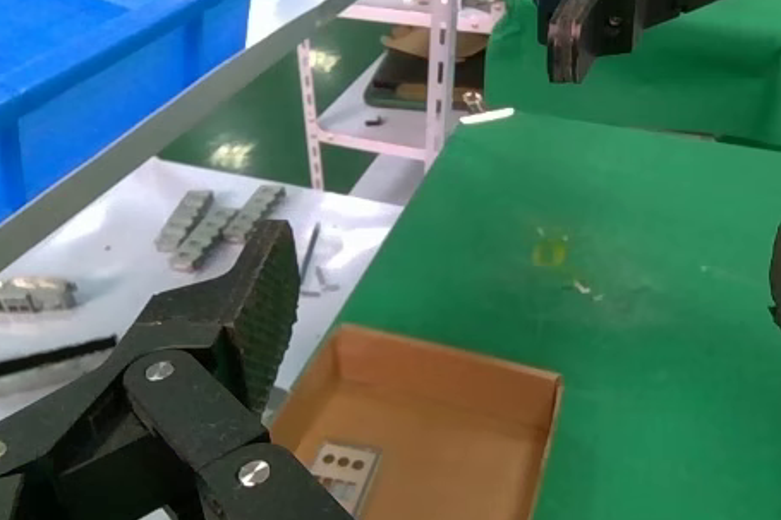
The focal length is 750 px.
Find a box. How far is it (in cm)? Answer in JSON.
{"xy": [438, 431], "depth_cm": 56.1}
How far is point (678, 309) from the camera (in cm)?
69.5
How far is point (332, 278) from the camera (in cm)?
86.0
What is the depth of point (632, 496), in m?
0.53
